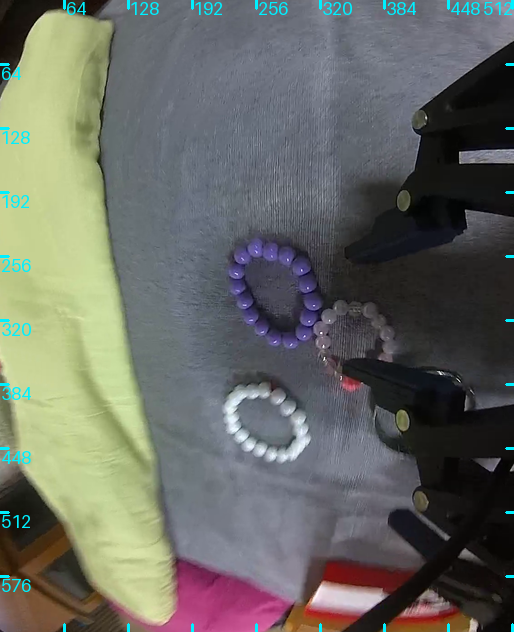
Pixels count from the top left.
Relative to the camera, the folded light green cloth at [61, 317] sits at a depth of 21 cm.
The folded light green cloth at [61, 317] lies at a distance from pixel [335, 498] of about 28 cm.
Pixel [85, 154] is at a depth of 18 cm.
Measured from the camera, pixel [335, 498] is 18 cm away.
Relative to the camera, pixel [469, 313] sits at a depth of 11 cm.
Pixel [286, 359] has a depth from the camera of 16 cm.
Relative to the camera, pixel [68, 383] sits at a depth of 21 cm.
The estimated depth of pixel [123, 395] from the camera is 25 cm.
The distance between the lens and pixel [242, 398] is 18 cm.
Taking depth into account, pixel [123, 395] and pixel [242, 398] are 14 cm apart.
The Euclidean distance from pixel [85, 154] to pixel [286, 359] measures 23 cm.
